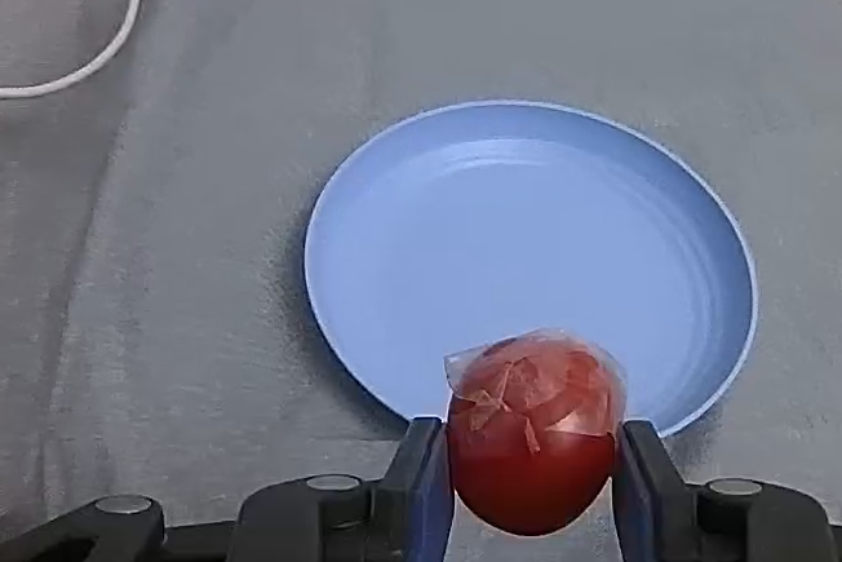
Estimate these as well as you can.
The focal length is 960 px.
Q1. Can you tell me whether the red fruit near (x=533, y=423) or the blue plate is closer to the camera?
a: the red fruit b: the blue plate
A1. a: the red fruit

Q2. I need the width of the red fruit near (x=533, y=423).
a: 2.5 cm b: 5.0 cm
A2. a: 2.5 cm

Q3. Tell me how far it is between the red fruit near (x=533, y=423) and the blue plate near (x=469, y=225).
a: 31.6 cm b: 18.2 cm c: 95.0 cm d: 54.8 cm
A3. a: 31.6 cm

